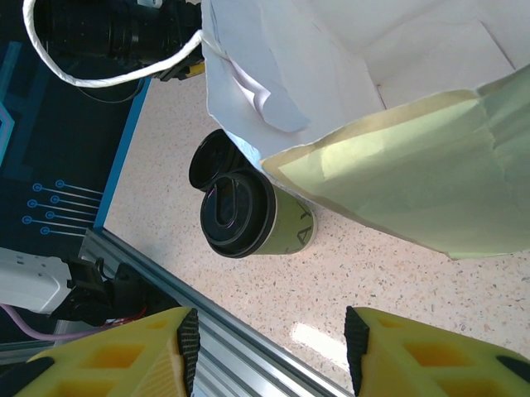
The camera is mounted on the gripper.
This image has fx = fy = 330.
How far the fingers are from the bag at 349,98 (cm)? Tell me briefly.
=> Straight-line range from the fingertips to the bag: 21.3 cm.
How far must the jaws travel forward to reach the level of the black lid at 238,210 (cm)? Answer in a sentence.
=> The approach-axis offset between the TCP and the black lid at 238,210 is 19.5 cm.
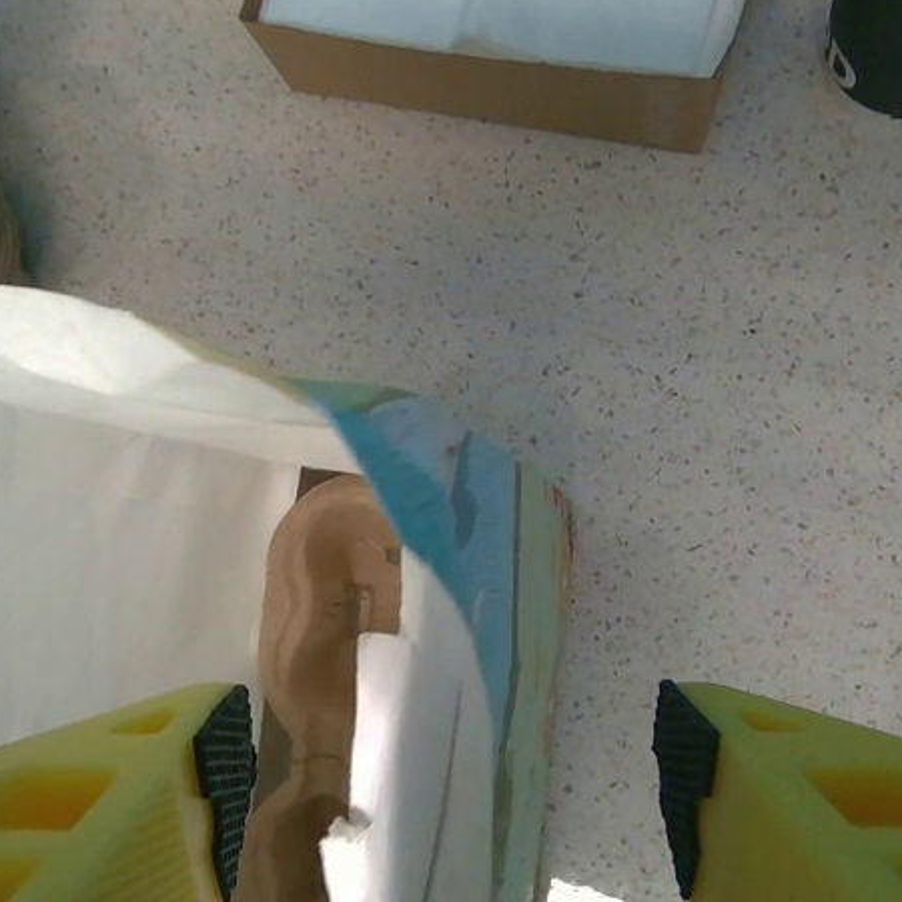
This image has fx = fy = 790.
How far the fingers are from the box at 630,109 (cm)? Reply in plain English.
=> Straight-line range from the fingertips to the box at 630,109: 29.5 cm.
